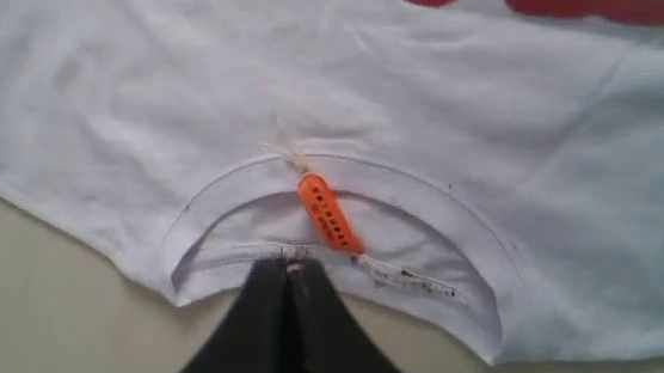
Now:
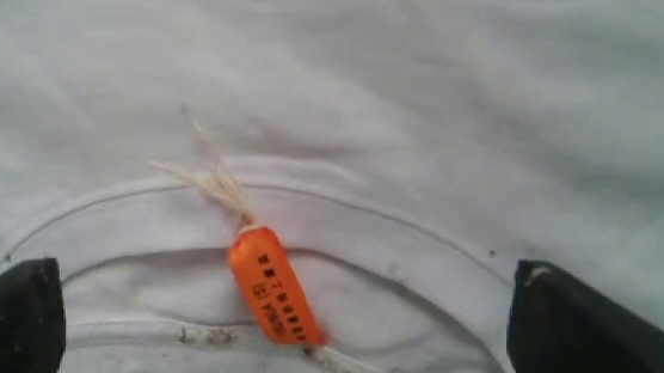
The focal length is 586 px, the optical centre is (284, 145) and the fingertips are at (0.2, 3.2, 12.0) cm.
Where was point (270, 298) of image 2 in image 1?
[321, 214]
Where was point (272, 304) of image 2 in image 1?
[323, 218]
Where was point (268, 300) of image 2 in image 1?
[320, 215]
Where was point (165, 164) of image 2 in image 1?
[265, 146]
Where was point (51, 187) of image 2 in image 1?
[210, 165]
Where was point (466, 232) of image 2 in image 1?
[433, 174]
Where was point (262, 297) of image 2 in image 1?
[317, 212]
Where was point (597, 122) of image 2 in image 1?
[492, 104]
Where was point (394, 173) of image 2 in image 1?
[387, 142]
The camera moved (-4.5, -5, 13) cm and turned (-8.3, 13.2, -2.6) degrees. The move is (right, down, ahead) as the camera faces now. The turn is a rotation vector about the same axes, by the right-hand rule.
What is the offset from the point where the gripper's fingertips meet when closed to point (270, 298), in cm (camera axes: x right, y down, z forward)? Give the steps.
Match in image 1: (321, 214)
Lens distortion: small
With the camera's turn undone = (321, 214) rotated by (8.3, -13.2, 2.6) degrees = (184, 127)
Disparity in y = 127 - 298 = -171 px
Pixels from centre = 127 - 145 = -18 px
Depth = (focal length * move down - pixels from centre * move ahead) / disparity = (586 * (-5) - (-18) * 13) / (-171) = (-2930 - (-234)) / (-171) = -2696 / (-171) = 15.8 cm
Right of the camera = (x - centre x) * depth / focal length = (270 - 284) * 15.8 / 586 = -0.4 cm
Down from the camera = (y - centre y) * depth / focal length = (298 - 145) * 15.8 / 586 = 4.1 cm
From the fingertips = (right, down, depth) - fingertips = (-0.4, 4.1, 15.8) - (0.2, 3.2, 12.0) = (-0.6, 0.9, 3.8) cm
Would the fingertips close on that exact spot? no
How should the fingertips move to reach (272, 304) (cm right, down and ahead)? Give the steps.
Match in image 1: (323, 218)
Lens distortion: small
With the camera's turn undone = (323, 218) rotated by (8.3, -13.2, 2.6) degrees = (186, 131)
Disparity in y = 131 - 304 = -173 px
Pixels from centre = 131 - 145 = -14 px
Depth = (focal length * move down - pixels from centre * move ahead) / disparity = (586 * (-5) - (-14) * 13) / (-173) = (-2930 - (-182)) / (-173) = -2748 / (-173) = 15.9 cm
Right of the camera = (x - centre x) * depth / focal length = (272 - 284) * 15.9 / 586 = -0.3 cm
Down from the camera = (y - centre y) * depth / focal length = (304 - 145) * 15.9 / 586 = 4.3 cm
From the fingertips = (right, down, depth) - fingertips = (-0.3, 4.3, 15.9) - (0.2, 3.2, 12.0) = (-0.5, 1.1, 3.9) cm
Would the fingertips close on that exact spot? no
